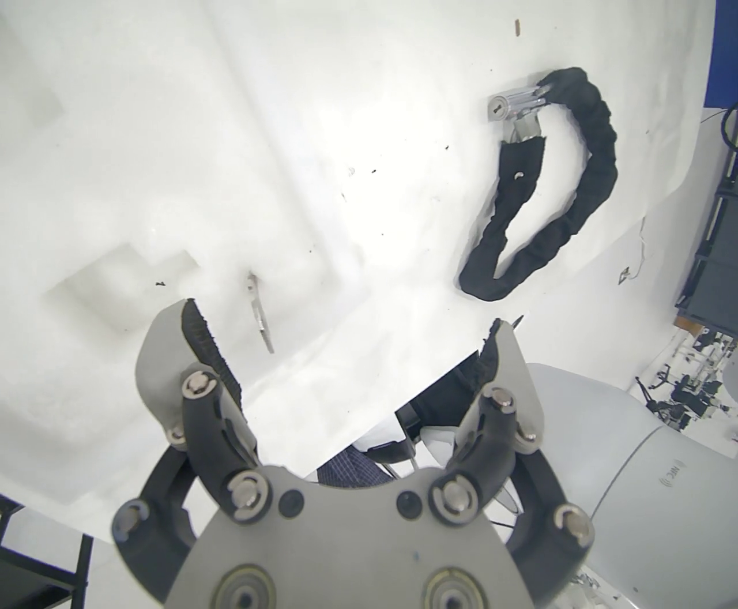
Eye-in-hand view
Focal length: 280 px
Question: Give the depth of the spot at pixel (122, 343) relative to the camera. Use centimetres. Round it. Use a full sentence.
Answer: Seen from the camera, the spot at pixel (122, 343) lies at a depth of 15 cm.

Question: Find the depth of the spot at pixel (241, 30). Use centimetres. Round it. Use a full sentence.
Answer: The spot at pixel (241, 30) has a depth from the camera of 12 cm.

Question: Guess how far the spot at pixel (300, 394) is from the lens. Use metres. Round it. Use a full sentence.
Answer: Looking through the camera, the spot at pixel (300, 394) is about 0.23 m away.

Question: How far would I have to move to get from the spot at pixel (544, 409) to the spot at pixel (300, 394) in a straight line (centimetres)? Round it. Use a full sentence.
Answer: Measured in 3D, the distance from the spot at pixel (544, 409) to the spot at pixel (300, 394) is 36 cm.

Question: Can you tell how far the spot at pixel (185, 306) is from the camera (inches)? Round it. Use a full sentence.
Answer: The depth of the spot at pixel (185, 306) is 4 in.

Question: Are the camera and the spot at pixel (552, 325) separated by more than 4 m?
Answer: No.

